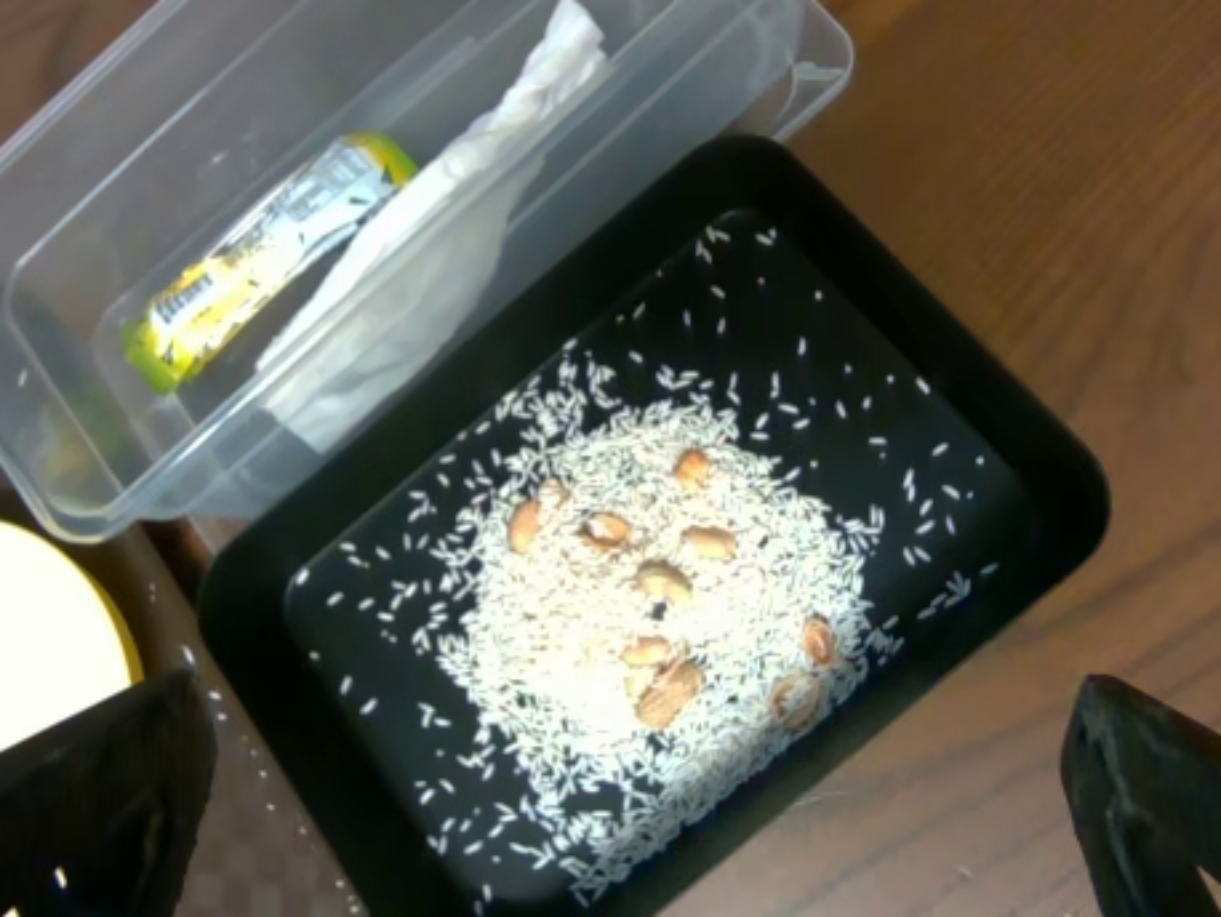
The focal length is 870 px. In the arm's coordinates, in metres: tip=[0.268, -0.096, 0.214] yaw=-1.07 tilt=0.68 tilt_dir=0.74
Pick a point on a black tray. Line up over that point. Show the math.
Black tray: pixel (737, 249)
Where the gripper would land: (745, 669)
Gap right in the image: about 0.001 m
Gap up in the image: about 0.159 m
Image right, in the arm's axes = (cos(yaw), sin(yaw)) = (cos(-1.07), sin(-1.07)) = (0.480, -0.877)
Image up, in the arm's axes = (-sin(yaw), cos(yaw)) = (0.877, 0.480)
Move = gap right * image right + gap up * image up = 0.001 * (0.480, -0.877) + 0.159 * (0.877, 0.480) = (0.140, 0.075) m
New position = tip + move = (0.268, -0.096) + (0.140, 0.075) = (0.408, -0.021) m
Length of the move = sqrt(0.140^2 + 0.075^2) = 0.159 m
Lined up before moving (within 0.02 m)? 0.159 >= 0.02, so no
